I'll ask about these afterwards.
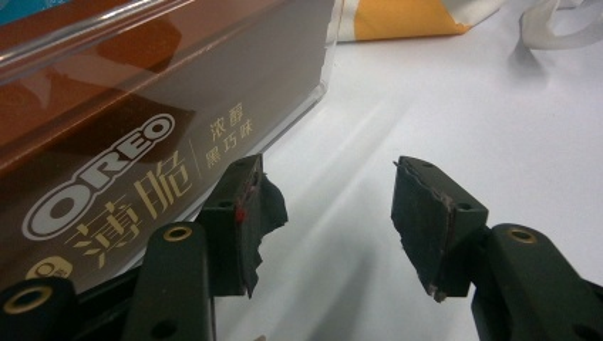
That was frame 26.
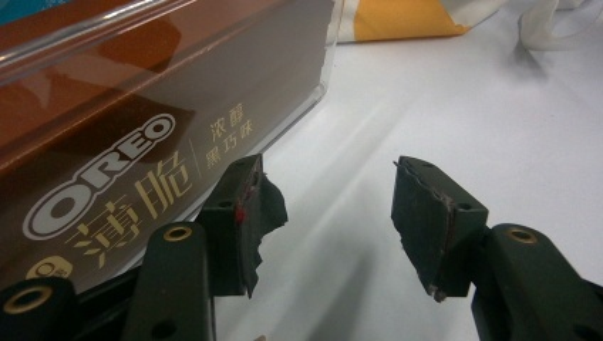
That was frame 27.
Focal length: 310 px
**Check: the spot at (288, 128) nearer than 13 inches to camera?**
Yes.

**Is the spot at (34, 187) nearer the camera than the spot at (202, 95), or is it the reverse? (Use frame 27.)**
The spot at (34, 187).

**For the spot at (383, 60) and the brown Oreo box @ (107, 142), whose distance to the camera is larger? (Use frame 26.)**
The spot at (383, 60).

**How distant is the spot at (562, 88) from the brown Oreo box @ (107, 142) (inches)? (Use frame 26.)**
9.8 inches.

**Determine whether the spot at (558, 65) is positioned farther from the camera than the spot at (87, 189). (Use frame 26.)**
Yes.

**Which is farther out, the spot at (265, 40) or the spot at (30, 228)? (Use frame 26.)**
The spot at (265, 40).

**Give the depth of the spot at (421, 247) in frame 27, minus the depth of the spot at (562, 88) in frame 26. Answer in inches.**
-4.9 inches.

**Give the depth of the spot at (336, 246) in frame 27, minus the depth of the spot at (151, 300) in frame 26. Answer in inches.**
2.7 inches.

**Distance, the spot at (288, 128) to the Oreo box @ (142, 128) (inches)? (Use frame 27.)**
3.2 inches.

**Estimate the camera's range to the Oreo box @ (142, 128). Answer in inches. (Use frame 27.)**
3.1 inches.

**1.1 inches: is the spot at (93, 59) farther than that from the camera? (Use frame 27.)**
Yes.

